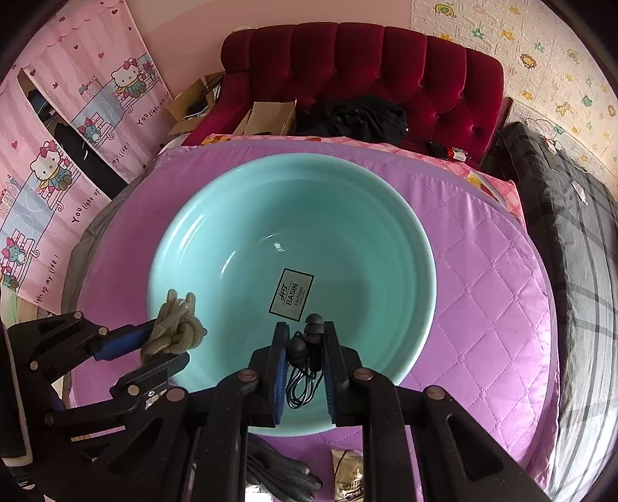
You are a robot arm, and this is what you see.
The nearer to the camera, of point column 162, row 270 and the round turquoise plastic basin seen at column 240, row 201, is point column 162, row 270.
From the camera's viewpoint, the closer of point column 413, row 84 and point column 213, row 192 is point column 213, row 192.
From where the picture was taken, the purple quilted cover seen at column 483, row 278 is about 0.248 meters away.
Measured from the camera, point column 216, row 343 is 0.250 meters away.
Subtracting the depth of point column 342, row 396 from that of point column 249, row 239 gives 0.227 meters.
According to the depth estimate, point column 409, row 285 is 0.191 meters from the camera.
